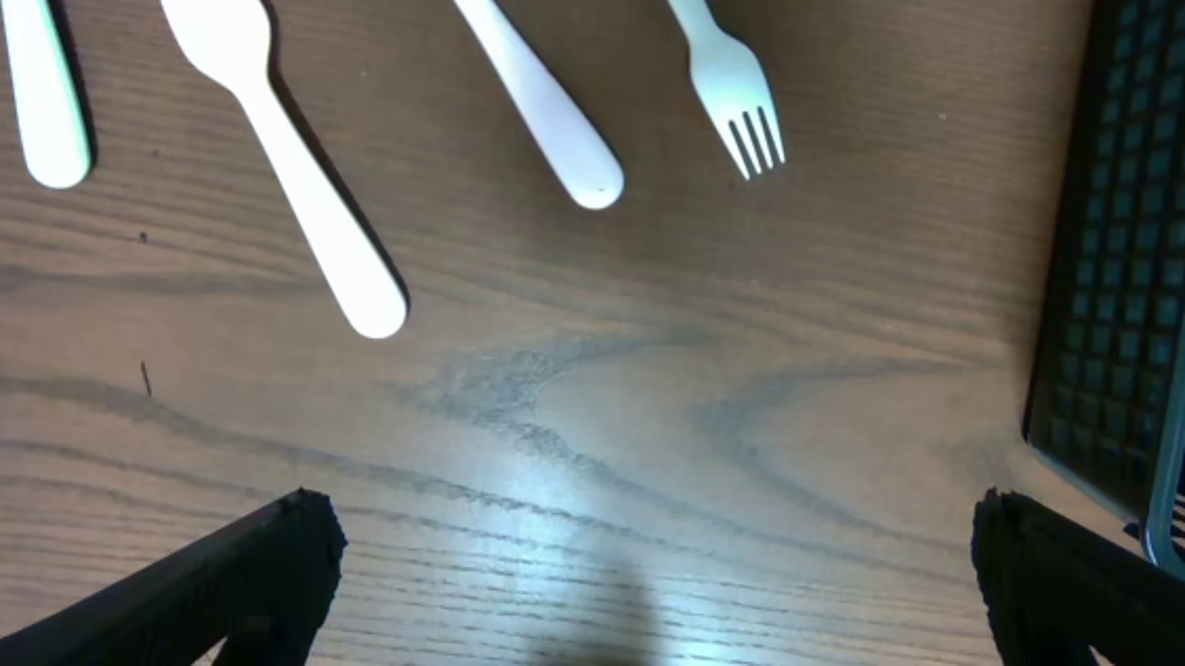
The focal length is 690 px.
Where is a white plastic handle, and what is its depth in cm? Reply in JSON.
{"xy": [53, 139], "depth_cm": 25.2}
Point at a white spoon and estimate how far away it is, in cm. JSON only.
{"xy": [213, 5], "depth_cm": 25.5}
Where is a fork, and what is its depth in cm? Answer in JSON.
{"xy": [725, 76], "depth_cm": 26.0}
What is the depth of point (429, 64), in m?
0.262
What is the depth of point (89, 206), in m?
0.258
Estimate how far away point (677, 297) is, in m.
0.270
